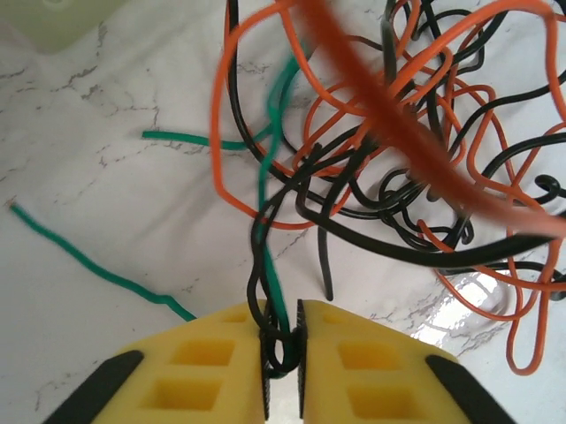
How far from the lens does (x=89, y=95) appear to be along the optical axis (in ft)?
0.381

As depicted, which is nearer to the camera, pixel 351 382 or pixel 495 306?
pixel 351 382

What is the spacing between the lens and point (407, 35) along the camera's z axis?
122 mm

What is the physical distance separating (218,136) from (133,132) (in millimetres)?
29

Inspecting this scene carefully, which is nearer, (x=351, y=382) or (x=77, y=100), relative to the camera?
(x=351, y=382)

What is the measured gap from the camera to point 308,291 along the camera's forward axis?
0.391 feet

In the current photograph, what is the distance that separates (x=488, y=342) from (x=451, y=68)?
0.100 metres

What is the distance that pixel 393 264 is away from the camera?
0.122 meters

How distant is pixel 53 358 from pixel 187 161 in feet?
0.254

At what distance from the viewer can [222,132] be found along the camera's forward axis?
0.392 ft

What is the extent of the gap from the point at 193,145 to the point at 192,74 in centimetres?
2.5

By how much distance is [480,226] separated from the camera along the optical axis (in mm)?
125

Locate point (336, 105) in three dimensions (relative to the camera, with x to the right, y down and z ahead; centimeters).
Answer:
(1.9, -3.7, 12.1)

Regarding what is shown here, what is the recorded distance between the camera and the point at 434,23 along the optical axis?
0.414 ft

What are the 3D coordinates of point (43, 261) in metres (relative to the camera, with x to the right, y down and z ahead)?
(-0.078, 0.017, 0.112)

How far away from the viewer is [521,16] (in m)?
0.132

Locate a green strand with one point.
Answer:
(263, 189)

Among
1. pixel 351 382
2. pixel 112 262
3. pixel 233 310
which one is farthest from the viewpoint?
pixel 112 262
